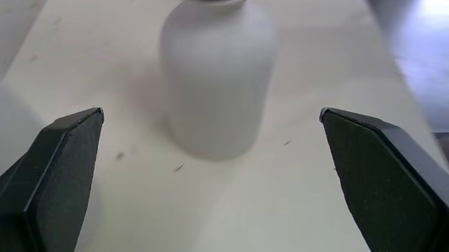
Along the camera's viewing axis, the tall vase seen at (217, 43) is 18 centimeters out.
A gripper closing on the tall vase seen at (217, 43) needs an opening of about 7 centimeters.
